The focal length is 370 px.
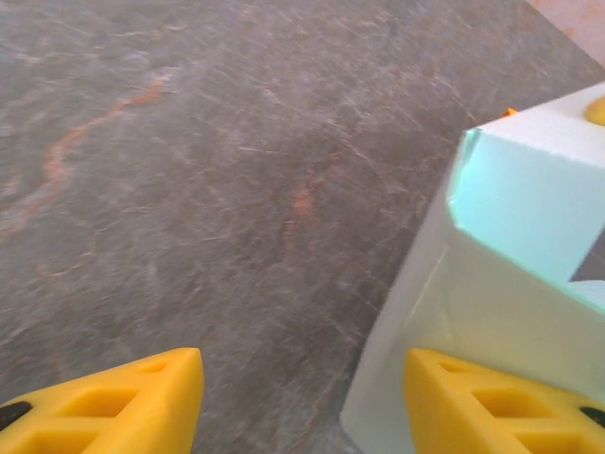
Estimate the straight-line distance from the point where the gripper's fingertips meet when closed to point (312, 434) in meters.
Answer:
0.065

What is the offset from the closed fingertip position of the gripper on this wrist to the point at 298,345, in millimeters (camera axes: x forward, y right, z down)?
(63, -1, 15)

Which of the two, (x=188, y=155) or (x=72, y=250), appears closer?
(x=72, y=250)

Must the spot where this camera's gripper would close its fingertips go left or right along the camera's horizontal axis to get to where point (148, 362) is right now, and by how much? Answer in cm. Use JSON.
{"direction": "left", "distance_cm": 3.4}

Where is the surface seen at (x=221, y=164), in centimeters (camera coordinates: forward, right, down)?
(19.1, -3.9, -3.3)

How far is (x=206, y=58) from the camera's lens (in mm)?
228

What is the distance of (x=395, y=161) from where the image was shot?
0.794 feet

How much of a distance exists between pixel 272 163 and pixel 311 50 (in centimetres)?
12.0

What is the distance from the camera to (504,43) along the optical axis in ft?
1.382

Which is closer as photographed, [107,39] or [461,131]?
[107,39]

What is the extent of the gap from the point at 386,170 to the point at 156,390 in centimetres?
19.5

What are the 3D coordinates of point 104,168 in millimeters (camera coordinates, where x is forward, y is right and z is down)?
(166, -87, -27)

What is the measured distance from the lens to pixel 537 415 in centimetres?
6.5

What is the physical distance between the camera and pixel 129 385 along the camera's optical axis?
2.79 inches

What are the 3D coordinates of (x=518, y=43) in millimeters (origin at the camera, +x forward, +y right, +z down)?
(438, 262, -220)

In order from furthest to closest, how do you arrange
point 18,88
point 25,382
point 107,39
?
1. point 107,39
2. point 18,88
3. point 25,382

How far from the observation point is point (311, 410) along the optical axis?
0.145 meters

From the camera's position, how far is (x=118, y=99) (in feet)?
0.617

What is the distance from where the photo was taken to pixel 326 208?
0.200 meters

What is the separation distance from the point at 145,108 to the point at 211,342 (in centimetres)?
12.5

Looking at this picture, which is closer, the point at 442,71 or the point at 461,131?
the point at 461,131

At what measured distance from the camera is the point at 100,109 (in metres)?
0.182

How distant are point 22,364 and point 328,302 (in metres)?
0.117

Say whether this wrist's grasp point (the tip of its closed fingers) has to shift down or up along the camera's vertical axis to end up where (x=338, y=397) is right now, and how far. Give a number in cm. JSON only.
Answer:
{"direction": "down", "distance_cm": 3.5}

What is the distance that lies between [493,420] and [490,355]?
0.068 feet

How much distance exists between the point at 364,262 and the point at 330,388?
0.214 feet

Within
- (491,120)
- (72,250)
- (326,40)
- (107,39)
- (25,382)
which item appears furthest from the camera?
(491,120)
